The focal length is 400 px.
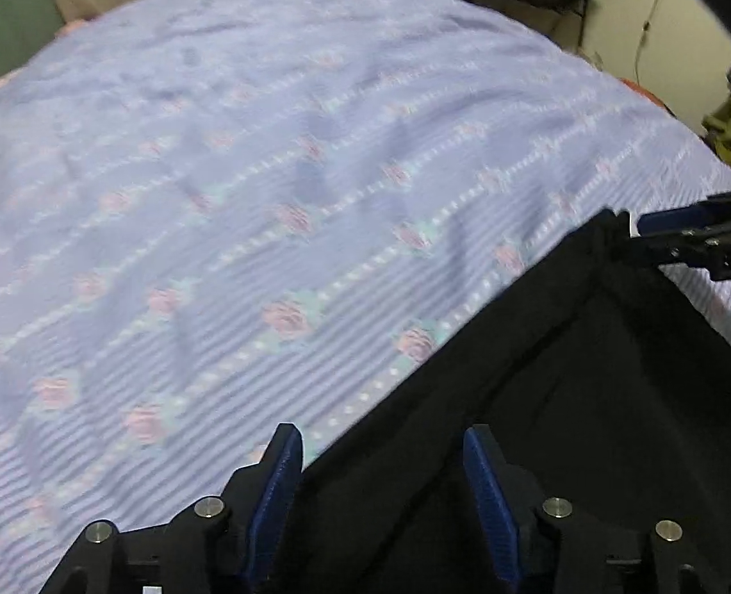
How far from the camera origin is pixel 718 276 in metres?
0.17

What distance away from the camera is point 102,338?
0.588 feet

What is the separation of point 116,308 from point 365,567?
18.3 centimetres

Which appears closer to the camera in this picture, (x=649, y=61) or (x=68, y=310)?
(x=68, y=310)

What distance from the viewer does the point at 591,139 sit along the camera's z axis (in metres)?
0.32

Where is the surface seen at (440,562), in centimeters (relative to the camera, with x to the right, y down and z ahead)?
(2.9, 10.5, 12.8)

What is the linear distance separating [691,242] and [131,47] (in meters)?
0.68

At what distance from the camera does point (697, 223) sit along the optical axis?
0.618 ft

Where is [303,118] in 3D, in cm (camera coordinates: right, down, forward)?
(-5.0, -14.2, 28.7)

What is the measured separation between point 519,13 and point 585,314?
2076 millimetres

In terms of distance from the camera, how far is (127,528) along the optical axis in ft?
0.43

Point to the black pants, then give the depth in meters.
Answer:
[612,411], 0.166 meters

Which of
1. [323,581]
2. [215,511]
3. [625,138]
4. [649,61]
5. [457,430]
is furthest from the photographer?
[649,61]

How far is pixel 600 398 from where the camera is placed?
170 mm

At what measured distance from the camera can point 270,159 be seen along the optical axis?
25.7 cm

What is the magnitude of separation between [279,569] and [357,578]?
31 millimetres

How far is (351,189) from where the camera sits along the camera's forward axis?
0.24m
